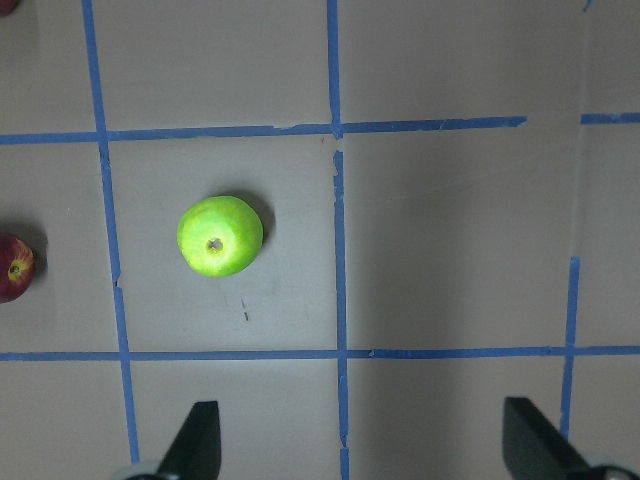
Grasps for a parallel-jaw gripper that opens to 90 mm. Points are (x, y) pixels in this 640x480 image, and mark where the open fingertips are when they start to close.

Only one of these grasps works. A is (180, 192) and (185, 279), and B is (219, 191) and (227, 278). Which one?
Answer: B

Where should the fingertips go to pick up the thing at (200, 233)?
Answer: [[188, 199], [253, 270]]

